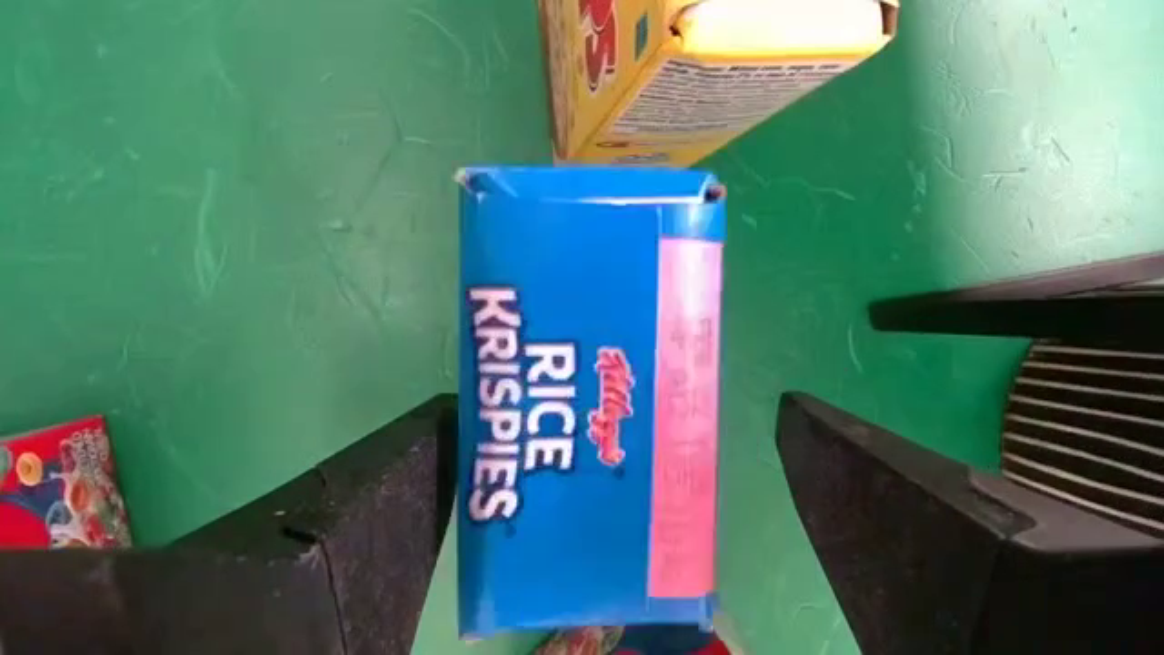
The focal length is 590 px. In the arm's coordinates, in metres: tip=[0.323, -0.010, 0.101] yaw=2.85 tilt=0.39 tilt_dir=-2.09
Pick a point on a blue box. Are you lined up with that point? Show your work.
Blue box: pixel (586, 393)
Spot straight below the gripper: (636, 423)
Error right in the picture ≈ -0.011 m
Error up in the picture ≈ 0.008 m
Picture right, in the arm's axes = (cos(yaw), sin(yaw)) = (cos(2.85), sin(2.85)) = (-0.958, 0.287)
Picture up, in the arm's axes = (-sin(yaw), cos(yaw)) = (-0.287, -0.958)
Move = error right · picture right + error up · picture up = -0.011 · (-0.958, 0.287) + 0.008 · (-0.287, -0.958) = (0.008, -0.011) m
New position = tip + move = (0.323, -0.010) + (0.008, -0.011) = (0.331, -0.021) m
Length of the move = √(0.008² + (-0.011)²) = 0.014 m
Lined up (within 0.02 m)? 0.014 < 0.02, so yes
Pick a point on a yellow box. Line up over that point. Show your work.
Yellow box: pixel (701, 66)
Spot straight below the gripper: (636, 423)
Error right in the picture ≈ 0.008 m
Error up in the picture ≈ 0.061 m
Picture right, in the arm's axes = (cos(yaw), sin(yaw)) = (cos(2.85), sin(2.85)) = (-0.958, 0.287)
Picture up, in the arm's axes = (-sin(yaw), cos(yaw)) = (-0.287, -0.958)
Move = error right · picture right + error up · picture up = 0.008 · (-0.958, 0.287) + 0.061 · (-0.287, -0.958) = (-0.025, -0.056) m
New position = tip + move = (0.323, -0.010) + (-0.025, -0.056) = (0.298, -0.066) m
Length of the move = √((-0.025)² + (-0.056)²) = 0.061 m
Lined up before the move (within 0.02 m)? 0.061 ≥ 0.02, so no
